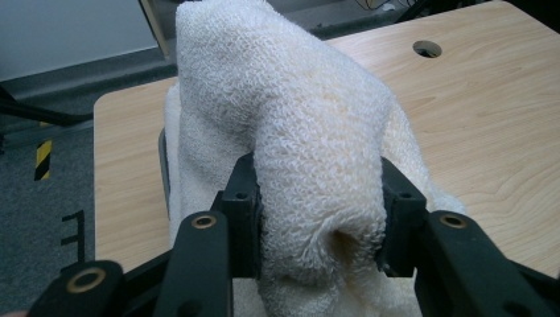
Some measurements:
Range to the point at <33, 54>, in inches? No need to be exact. Its depth is about 47 in.
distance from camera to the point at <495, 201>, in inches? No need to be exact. Somewhere near 13 in.
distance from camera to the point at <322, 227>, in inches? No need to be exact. About 3 in.
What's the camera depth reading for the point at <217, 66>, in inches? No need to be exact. I'd say 4 in.
